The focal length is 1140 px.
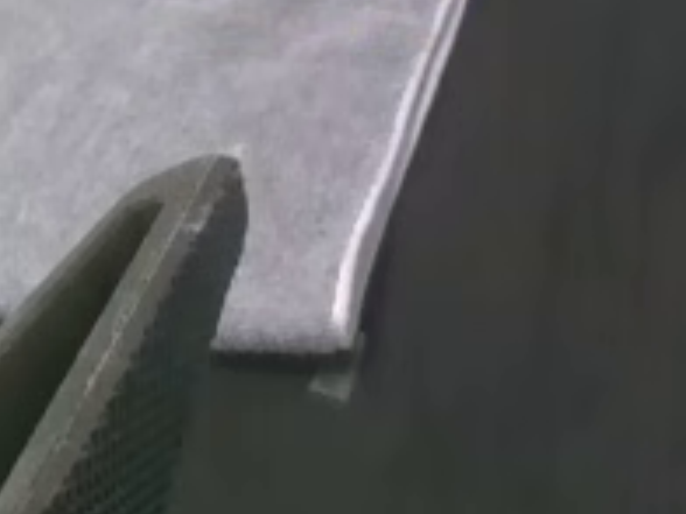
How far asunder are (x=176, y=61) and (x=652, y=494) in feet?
0.950

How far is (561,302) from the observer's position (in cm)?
41.4

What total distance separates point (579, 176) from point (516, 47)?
97 mm

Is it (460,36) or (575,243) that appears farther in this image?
(460,36)

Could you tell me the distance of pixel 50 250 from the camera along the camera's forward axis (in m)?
0.444

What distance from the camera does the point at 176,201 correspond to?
0.117 meters

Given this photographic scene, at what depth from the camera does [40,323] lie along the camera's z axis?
0.102m

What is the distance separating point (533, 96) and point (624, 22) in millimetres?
79

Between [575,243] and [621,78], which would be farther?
[621,78]

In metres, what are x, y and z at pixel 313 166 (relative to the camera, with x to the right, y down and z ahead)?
(-0.010, -0.037, 0.469)

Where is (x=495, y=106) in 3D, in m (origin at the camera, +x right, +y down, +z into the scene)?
(0.069, -0.067, 0.502)

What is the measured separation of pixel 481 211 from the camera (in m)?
0.452

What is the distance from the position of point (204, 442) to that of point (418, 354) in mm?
77

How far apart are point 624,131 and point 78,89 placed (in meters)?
0.234

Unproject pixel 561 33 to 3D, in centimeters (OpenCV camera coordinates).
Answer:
(10.7, -10.9, 54.2)

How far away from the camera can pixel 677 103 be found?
498 millimetres

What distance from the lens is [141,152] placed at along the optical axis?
483 millimetres

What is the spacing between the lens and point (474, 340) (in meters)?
0.404

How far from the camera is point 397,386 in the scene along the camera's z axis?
1.287ft

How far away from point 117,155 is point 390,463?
0.611 ft
